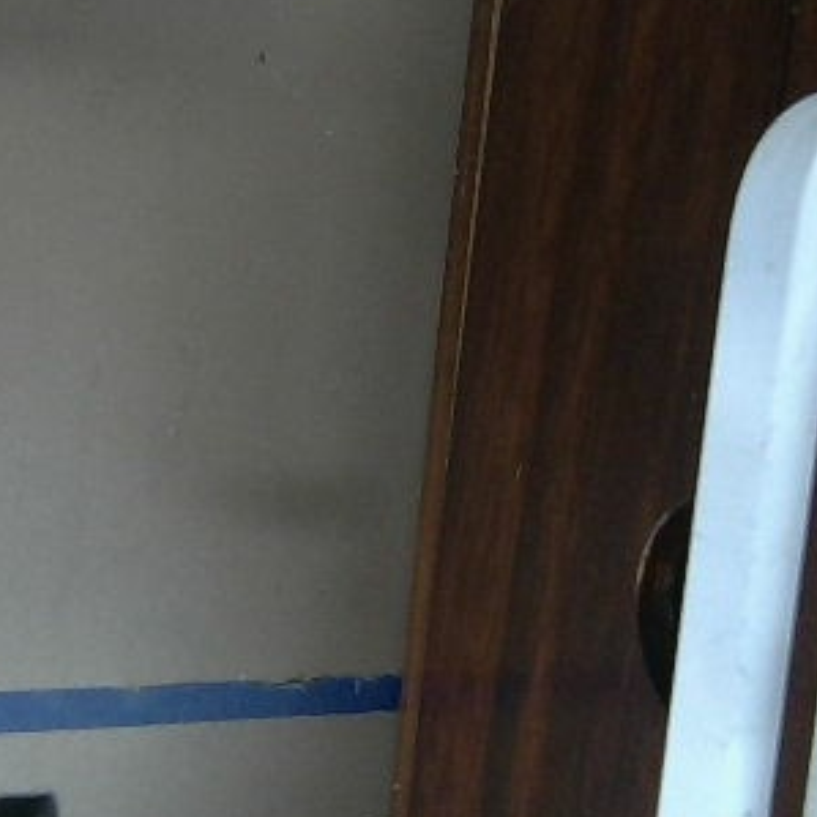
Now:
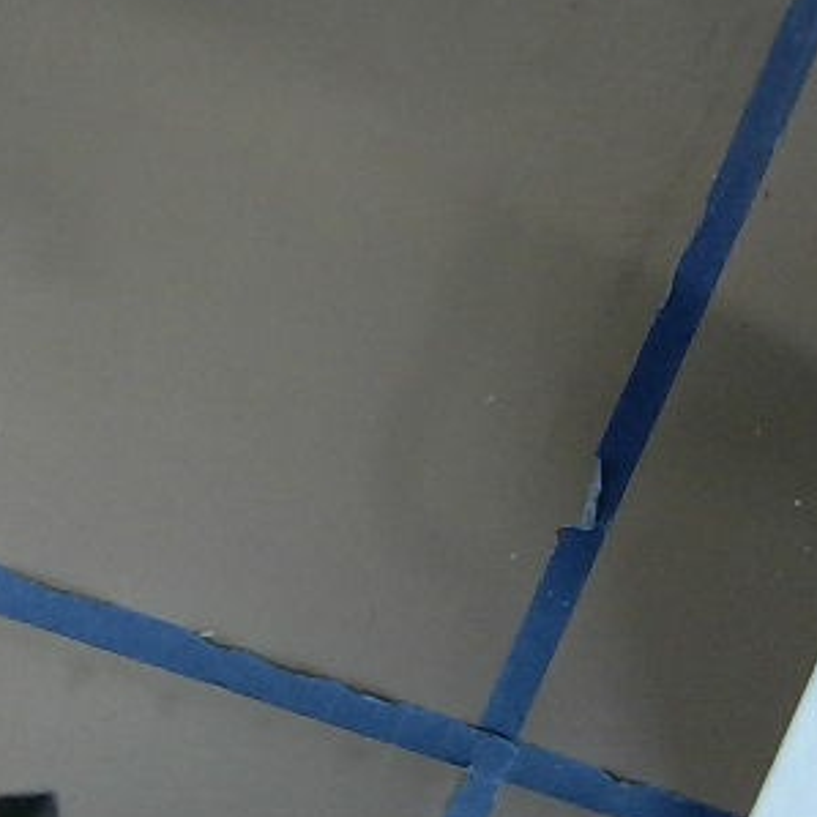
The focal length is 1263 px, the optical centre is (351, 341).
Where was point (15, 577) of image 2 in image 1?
out of view
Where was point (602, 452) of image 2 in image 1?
out of view
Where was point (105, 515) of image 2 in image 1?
out of view
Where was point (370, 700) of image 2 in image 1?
out of view
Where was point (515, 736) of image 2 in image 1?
out of view
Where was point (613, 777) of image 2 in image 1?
out of view
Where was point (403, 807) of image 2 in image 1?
out of view
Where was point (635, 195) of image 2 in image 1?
out of view
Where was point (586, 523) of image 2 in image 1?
out of view
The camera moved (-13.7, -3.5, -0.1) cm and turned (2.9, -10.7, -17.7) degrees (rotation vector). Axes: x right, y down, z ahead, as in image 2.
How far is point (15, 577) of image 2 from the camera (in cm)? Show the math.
In image 1: out of view, so can't triangulate
Estimated depth ≈ 26.2 cm
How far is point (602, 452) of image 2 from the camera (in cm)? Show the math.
In image 1: out of view, so can't triangulate
Estimated depth ≈ 27.7 cm
